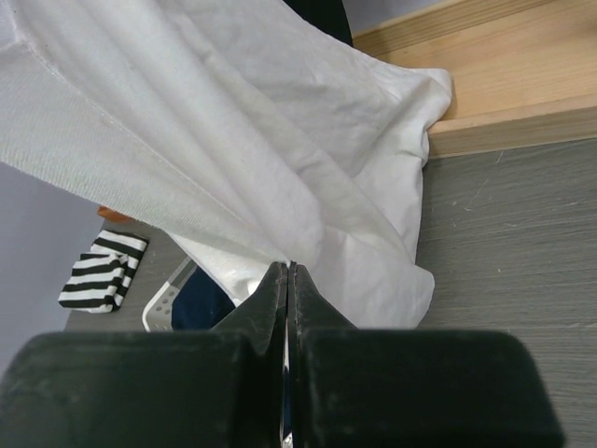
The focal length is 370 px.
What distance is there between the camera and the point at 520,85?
0.454 m

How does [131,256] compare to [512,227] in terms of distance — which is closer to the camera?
[512,227]

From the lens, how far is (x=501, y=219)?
0.403 m

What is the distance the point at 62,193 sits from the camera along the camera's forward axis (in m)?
0.870

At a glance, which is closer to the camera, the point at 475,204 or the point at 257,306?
the point at 257,306

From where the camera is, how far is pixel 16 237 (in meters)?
0.776

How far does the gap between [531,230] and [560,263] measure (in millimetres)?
44

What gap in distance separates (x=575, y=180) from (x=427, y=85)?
0.190 meters

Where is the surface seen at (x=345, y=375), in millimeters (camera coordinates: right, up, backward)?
(4, -13, -31)

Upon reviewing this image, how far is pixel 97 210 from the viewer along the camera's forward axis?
924mm

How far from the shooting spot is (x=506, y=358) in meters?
0.032

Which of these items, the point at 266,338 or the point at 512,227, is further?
the point at 512,227

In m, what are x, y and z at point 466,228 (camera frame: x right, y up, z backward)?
(0.199, 0.000, -0.419)

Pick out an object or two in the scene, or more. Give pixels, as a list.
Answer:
- t-shirt [280,140]

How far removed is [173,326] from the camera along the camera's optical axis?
49.9 centimetres

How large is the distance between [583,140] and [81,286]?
2.919ft

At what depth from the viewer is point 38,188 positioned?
832 millimetres

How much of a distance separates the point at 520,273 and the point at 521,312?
0.129ft
